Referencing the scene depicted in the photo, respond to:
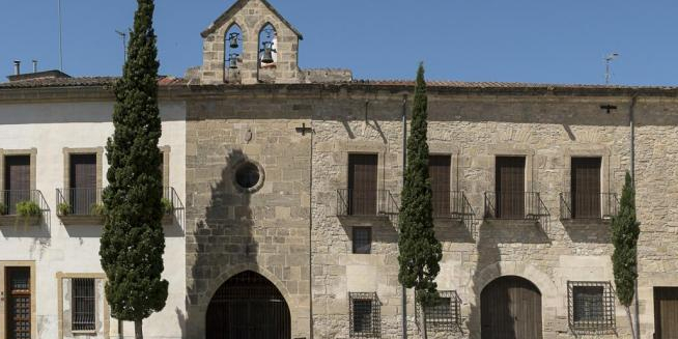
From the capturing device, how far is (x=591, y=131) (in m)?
21.7

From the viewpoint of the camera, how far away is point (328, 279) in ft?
70.0

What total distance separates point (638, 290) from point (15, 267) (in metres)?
15.3

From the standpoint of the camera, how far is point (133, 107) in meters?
20.0

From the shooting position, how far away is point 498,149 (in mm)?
21662

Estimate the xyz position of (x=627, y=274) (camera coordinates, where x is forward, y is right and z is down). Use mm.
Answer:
(20412, 6625, 2404)

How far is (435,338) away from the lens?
21.2 metres

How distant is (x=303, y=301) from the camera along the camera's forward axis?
69.8 ft

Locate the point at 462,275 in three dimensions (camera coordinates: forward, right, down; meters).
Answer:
(21.34, 2.99, 2.55)

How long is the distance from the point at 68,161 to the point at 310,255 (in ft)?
21.3

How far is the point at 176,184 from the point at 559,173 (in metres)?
9.37

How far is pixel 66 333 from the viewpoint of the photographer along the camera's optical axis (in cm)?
2151

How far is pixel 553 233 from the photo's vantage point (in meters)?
21.5

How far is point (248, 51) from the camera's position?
21850 millimetres

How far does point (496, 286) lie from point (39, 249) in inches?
445

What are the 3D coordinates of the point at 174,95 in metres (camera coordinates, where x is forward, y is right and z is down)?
(21.69, -4.06, -1.82)

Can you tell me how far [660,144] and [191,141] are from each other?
37.7ft

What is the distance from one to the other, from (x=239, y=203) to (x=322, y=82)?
11.9ft
